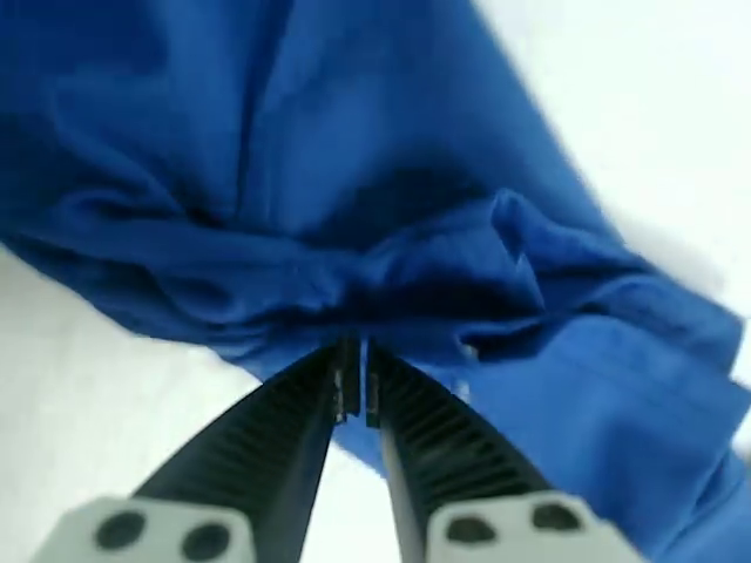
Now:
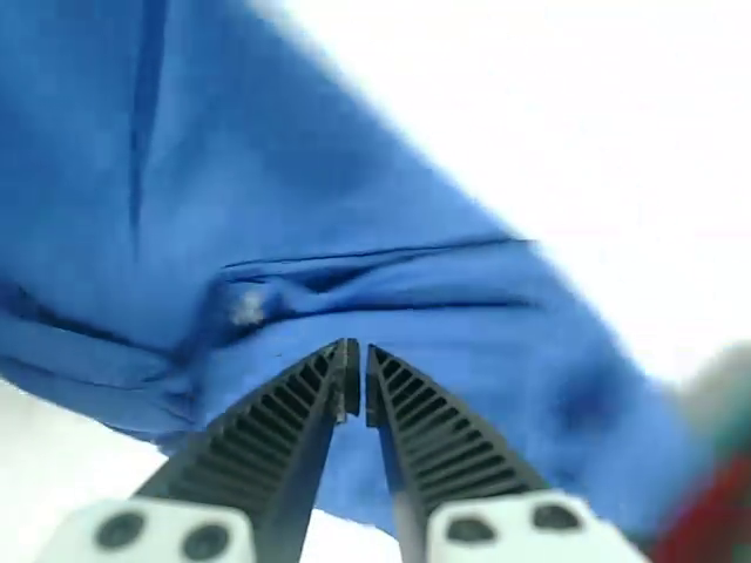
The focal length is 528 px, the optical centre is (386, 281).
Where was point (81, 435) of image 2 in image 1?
[114, 356]
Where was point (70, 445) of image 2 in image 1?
[100, 363]
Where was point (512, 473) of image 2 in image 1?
on the gripper
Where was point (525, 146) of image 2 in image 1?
[668, 173]
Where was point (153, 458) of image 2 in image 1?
[183, 394]
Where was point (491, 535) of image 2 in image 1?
on the gripper
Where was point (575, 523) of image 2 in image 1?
on the gripper
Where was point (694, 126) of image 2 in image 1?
out of view
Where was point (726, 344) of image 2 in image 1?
out of view
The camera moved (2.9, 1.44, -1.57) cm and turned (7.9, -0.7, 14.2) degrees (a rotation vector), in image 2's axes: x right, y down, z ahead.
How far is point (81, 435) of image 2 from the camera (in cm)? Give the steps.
Same point in image 1: (114, 356)
Lens distortion: small
Without the rotation = (114, 356) rotated by (-7.9, 0.7, -14.2) degrees = (148, 498)
Disparity in x = 148 - 81 = 67 px
Pixels from centre = 148 - 386 = -238 px
Depth = (focal length × move right - pixels from centre × move ahead) / disparity = (528 × 2.9 - (-238) × (-1.57)) / 67 = (1531.2 - 373.66) / 67 = 1157.54 / 67 = 17.3 cm
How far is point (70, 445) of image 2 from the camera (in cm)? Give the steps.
Same point in image 1: (100, 363)
Lens distortion: small
Without the rotation = (100, 363) rotated by (-7.9, 0.7, -14.2) degrees = (136, 509)
Disparity in x = 136 - 70 = 66 px
Pixels from centre = 136 - 386 = -250 px
Depth = (focal length × move right - pixels from centre × move ahead) / disparity = (528 × 2.9 - (-250) × (-1.57)) / 66 = (1531.2 - 392.5) / 66 = 1138.7 / 66 = 17.3 cm
